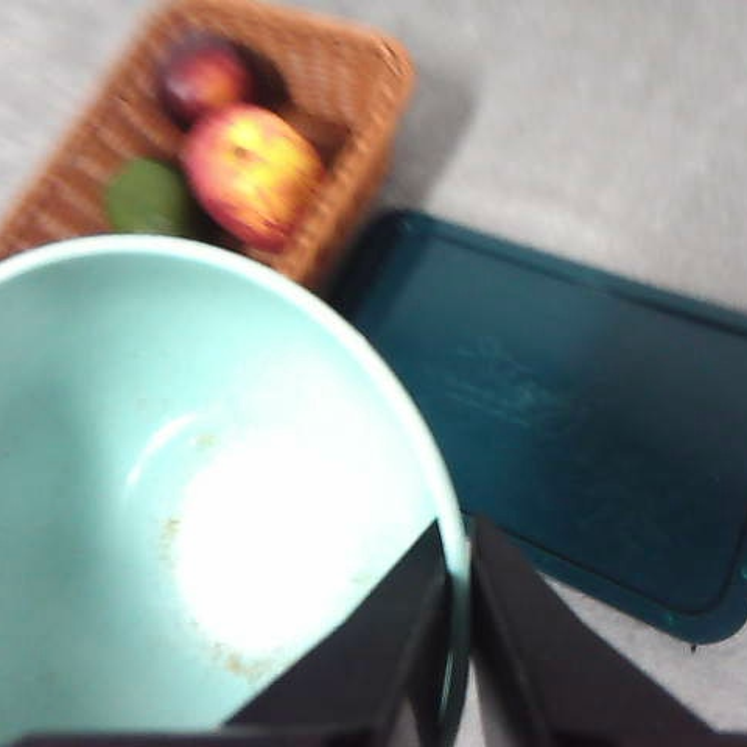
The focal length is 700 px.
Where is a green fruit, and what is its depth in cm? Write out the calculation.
Location: (150, 201)
Opposite edges: (106, 194), (192, 199)
Size in pixels = √((192 - 106)² + (199 - 194)²) = 86 px
Physical size ≈ 4.8 cm
Distance = focal length × physical size / size in pixels = 700 × 4.8 / 86 = 39.1 cm
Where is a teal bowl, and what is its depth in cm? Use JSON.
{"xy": [181, 442], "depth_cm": 16.6}
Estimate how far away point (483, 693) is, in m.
0.104
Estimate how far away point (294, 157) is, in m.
0.379
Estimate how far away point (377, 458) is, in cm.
15.4
